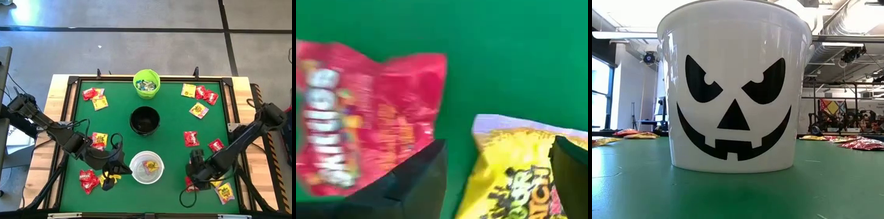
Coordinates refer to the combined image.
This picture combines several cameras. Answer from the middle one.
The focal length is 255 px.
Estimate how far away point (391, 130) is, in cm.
11.4
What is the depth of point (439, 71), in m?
0.11
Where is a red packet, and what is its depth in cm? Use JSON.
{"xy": [357, 124], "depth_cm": 11.0}
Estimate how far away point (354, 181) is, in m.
0.12
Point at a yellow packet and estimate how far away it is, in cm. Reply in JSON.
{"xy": [524, 192], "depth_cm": 12.4}
